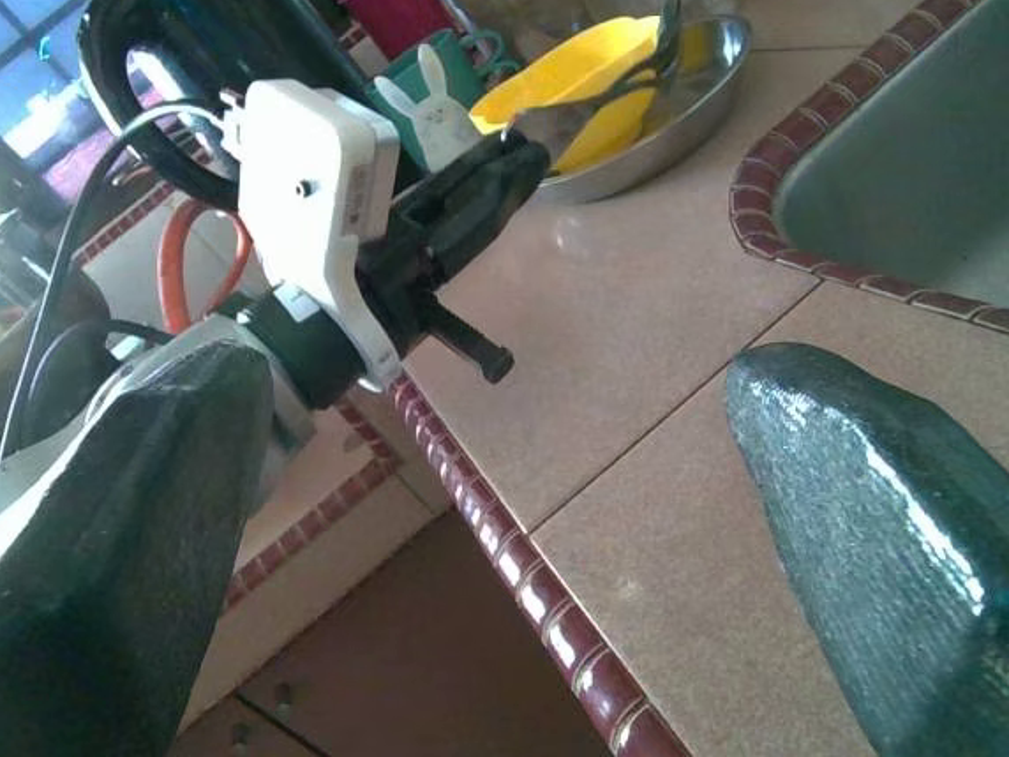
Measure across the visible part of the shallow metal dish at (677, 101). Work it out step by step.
Actual size ≈ 12.1 cm
Edges: (589, 200), (747, 25)
Size in the image = √((747 - 589)² + (200 - 25)²) = 236 px
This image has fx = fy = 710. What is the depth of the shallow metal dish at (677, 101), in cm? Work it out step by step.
Distance = focal length · actual size / size in the image = 710 · 12.1 / 236 = 36.4 cm
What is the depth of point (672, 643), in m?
0.18
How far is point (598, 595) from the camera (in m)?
0.21
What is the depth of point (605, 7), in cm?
48.7
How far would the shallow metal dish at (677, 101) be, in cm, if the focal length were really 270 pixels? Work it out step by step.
Distance = focal length · actual size / size in the image = 270 · 12.1 / 236 = 13.8 cm
